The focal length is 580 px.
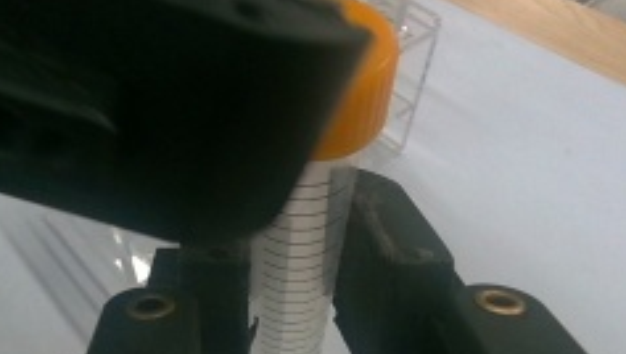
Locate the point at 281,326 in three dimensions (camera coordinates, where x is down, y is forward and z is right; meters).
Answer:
(0.025, 0.096, -0.005)

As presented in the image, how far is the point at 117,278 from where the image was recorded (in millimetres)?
225

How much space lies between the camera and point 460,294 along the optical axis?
0.248 ft

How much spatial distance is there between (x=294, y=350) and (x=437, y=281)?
3.5 cm

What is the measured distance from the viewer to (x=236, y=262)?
2.99 inches

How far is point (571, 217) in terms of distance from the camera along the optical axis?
0.270m

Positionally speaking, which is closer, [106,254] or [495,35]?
[106,254]

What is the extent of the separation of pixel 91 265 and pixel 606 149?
25.3 centimetres

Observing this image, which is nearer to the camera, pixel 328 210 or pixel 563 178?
pixel 328 210

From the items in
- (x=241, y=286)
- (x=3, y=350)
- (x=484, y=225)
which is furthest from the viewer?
(x=484, y=225)

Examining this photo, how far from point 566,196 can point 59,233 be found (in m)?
0.230

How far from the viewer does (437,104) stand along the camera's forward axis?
318 mm

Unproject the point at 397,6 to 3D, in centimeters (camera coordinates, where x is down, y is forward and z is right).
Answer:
(-6.4, 22.8, 3.1)

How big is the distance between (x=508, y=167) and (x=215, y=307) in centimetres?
24.0

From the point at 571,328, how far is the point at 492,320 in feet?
0.600

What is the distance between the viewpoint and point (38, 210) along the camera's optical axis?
246mm

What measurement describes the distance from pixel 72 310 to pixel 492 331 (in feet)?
0.618

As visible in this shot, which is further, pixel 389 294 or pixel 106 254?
pixel 106 254

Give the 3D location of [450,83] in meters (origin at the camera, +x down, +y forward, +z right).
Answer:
(-0.051, 0.332, 0.074)

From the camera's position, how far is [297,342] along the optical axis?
9.9 centimetres

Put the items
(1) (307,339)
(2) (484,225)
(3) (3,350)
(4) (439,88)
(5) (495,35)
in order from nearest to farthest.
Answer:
1. (1) (307,339)
2. (3) (3,350)
3. (2) (484,225)
4. (4) (439,88)
5. (5) (495,35)

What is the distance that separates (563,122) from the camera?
12.42 inches

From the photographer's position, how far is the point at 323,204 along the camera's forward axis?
0.079 metres
